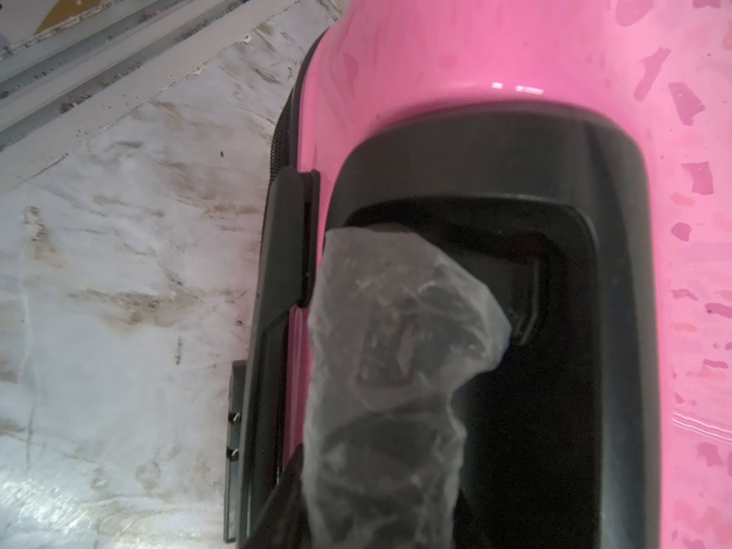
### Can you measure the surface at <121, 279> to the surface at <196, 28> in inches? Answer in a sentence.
I get 7.6 inches.

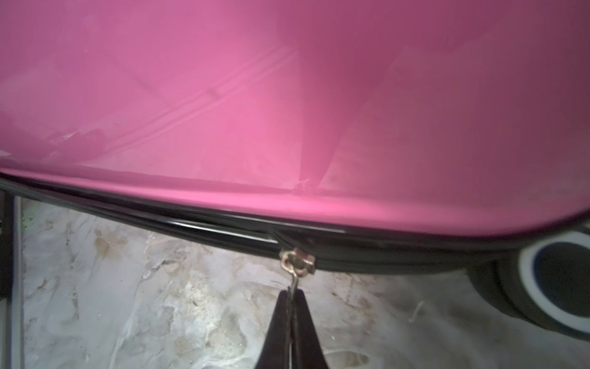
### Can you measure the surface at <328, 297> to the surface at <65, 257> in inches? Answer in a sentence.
I get 12.3 inches.

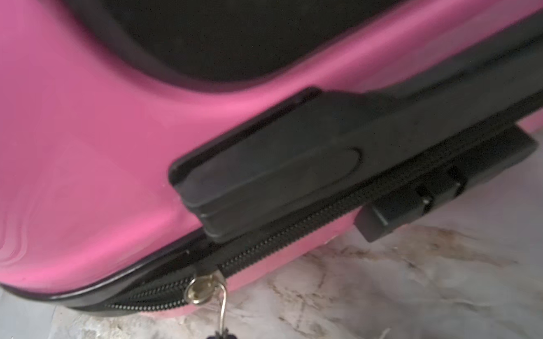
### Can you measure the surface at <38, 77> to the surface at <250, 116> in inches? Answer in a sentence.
I get 1.7 inches.

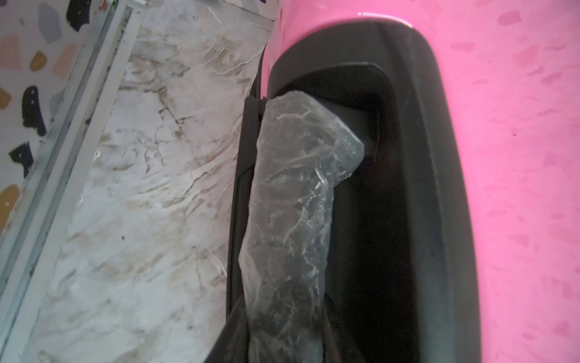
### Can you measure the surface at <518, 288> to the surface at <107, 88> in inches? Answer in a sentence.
I get 15.5 inches.

